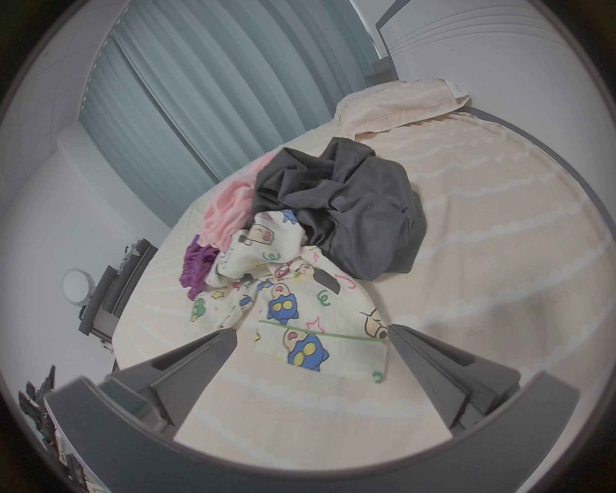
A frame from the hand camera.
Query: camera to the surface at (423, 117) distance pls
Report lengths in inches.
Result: Maybe 13.6 inches.
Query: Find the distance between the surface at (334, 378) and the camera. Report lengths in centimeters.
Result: Close to 13.3 centimeters.
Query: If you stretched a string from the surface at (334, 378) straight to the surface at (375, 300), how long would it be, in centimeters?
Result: approx 9.1 centimeters
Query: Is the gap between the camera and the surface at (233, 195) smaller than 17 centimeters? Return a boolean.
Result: false
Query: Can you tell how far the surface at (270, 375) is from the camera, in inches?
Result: The camera is 6.3 inches from the surface at (270, 375).
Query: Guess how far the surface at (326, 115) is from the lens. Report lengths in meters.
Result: I'd say 1.048 meters.
